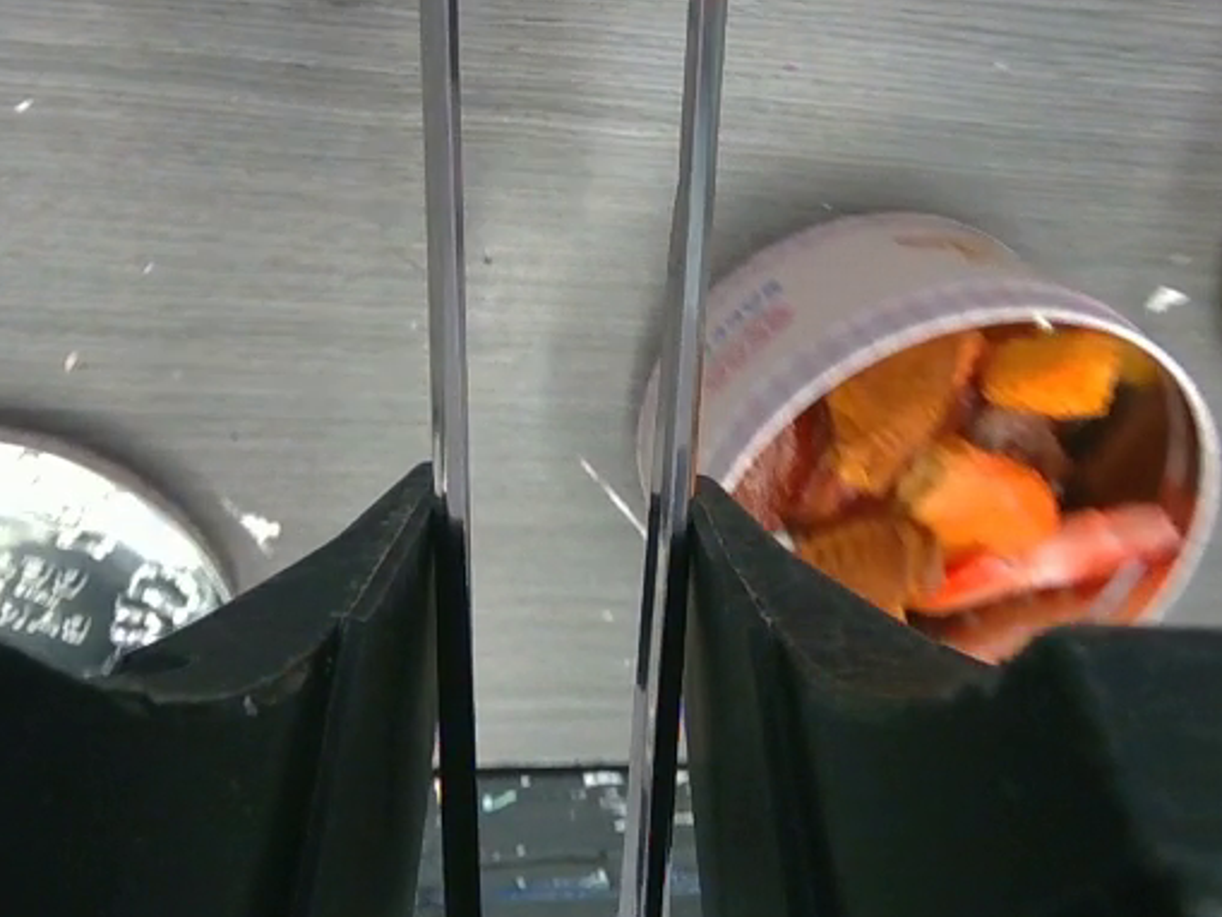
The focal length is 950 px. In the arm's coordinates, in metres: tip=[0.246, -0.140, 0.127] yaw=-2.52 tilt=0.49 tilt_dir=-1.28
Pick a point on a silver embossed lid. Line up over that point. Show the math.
Silver embossed lid: pixel (13, 538)
Where the gripper would land: (493, 273)
Error right in the image: about -0.137 m
Error up in the image: about -0.074 m
Image right, in the arm's axes = (cos(yaw), sin(yaw)) = (cos(-2.52), sin(-2.52)) = (-0.813, -0.582)
Image up, in the arm's axes = (-sin(yaw), cos(yaw)) = (0.582, -0.813)
Move = error right * image right + error up * image up = -0.137 * (-0.813, -0.582) + (-0.074) * (0.582, -0.813) = (0.068, 0.140) m
Target = tip + move = (0.246, -0.140) + (0.068, 0.140) = (0.314, 0.000) m
Distance to move = sqrt(0.068^2 + 0.140^2) = 0.156 m
Lined up already (within 0.02 m)? 0.156 >= 0.02, so no
